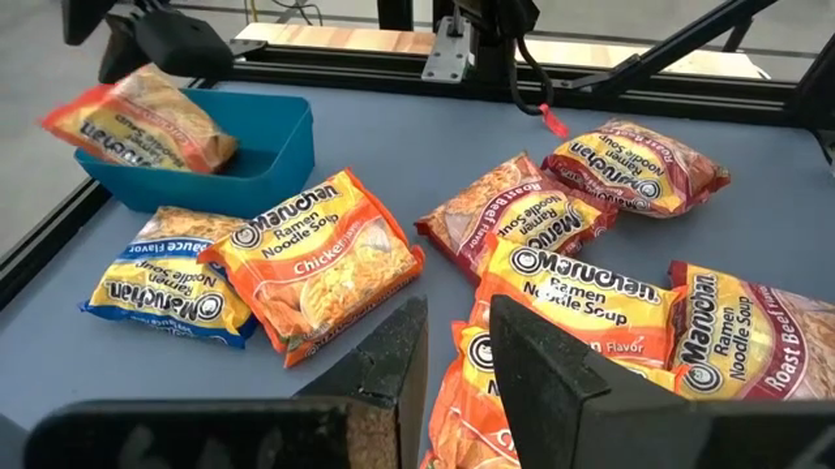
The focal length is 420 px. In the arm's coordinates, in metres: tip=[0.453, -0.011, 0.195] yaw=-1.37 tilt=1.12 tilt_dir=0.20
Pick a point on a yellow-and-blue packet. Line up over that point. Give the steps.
Yellow-and-blue packet: pixel (161, 291)
Spot straight below the gripper: below the image
Offset right in the image ≈ -0.203 m
Offset up in the image ≈ 0.126 m
Image right, in the arm's axes = (cos(yaw), sin(yaw)) = (cos(-1.37), sin(-1.37)) = (0.199, -0.980)
Image up, in the arm's axes = (-sin(yaw), cos(yaw)) = (0.980, 0.199)
Move = offset right * image right + offset up * image up = -0.203 * (0.199, -0.980) + 0.126 * (0.980, 0.199) = (0.083, 0.224) m
New position = tip + move = (0.453, -0.011) + (0.083, 0.224) = (0.536, 0.213) m
Distance to move = sqrt(0.083^2 + 0.224^2) = 0.239 m
Lined up before the move (within 0.02 m)? 0.239 >= 0.02, so no
